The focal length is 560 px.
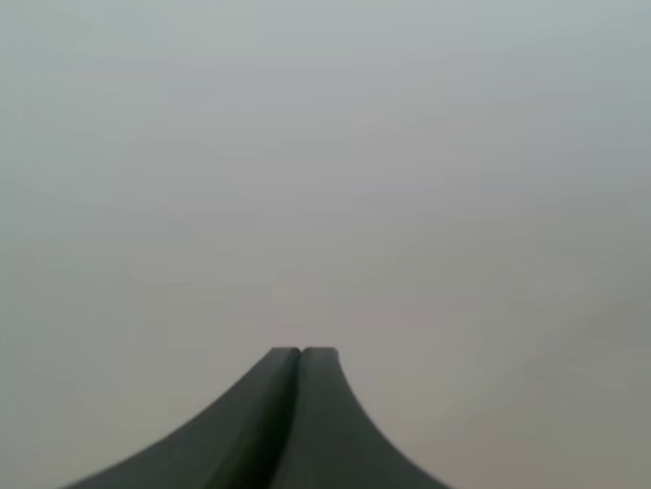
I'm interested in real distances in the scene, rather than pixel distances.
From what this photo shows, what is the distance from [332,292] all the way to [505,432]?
0.714 feet

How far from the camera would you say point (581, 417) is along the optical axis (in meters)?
0.517

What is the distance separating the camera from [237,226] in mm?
469

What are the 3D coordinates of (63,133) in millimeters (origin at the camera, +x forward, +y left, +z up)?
(442, 202, 86)

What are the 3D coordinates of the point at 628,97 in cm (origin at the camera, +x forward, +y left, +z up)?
(42.4, -24.1, 11.7)

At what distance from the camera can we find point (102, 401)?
533mm

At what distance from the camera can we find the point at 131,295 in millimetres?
494

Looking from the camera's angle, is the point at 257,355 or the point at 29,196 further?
the point at 257,355

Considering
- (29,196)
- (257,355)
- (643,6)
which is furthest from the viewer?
(257,355)

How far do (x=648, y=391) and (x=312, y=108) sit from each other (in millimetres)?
403

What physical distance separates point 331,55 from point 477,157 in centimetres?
14.2

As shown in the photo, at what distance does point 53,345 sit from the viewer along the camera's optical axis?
1.688ft

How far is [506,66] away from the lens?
418 millimetres

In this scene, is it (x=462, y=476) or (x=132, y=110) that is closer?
(x=132, y=110)

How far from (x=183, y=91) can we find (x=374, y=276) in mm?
215

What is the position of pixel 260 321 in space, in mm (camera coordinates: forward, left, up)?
(500, 56, -68)

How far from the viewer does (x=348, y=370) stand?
0.513 meters

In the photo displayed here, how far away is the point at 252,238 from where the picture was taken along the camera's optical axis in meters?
0.473

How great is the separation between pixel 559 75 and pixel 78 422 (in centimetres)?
52.3

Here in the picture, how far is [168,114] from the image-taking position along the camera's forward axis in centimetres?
43.6

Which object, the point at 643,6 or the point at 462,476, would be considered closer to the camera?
the point at 643,6

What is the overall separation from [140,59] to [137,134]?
5.7cm

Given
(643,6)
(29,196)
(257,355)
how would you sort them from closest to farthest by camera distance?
(643,6)
(29,196)
(257,355)
